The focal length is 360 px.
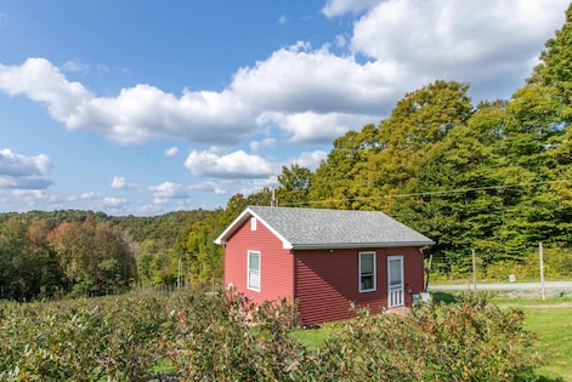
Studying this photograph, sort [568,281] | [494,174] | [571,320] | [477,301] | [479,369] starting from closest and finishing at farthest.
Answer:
[479,369] < [477,301] < [571,320] < [568,281] < [494,174]

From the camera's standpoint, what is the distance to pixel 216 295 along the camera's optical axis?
17.3 ft

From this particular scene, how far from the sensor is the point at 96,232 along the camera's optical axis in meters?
45.0

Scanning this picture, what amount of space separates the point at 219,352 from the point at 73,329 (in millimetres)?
1540

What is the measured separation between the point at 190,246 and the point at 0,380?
3957cm

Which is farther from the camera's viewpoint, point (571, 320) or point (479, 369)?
point (571, 320)

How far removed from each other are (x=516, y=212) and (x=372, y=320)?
20.9 meters

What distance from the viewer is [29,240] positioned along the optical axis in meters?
38.0

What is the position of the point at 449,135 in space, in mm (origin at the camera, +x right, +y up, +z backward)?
(10957, 3693, -25499)

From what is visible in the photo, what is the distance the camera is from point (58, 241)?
130 feet

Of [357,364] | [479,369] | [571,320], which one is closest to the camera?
[357,364]

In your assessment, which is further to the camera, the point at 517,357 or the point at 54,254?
the point at 54,254

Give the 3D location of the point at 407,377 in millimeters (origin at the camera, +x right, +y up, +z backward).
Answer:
(1308, -2041, -3913)

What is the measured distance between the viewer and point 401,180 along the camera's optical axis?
2733 cm

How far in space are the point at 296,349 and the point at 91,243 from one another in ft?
154

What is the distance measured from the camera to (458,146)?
24.0 m

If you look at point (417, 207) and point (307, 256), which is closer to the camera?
point (307, 256)

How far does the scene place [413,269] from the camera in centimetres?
1522

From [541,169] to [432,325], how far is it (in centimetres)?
2124

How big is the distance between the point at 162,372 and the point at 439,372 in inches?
168

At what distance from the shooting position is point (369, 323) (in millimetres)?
4503

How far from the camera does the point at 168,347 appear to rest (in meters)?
3.37

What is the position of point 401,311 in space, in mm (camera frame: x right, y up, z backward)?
(4322, -4585, -13756)
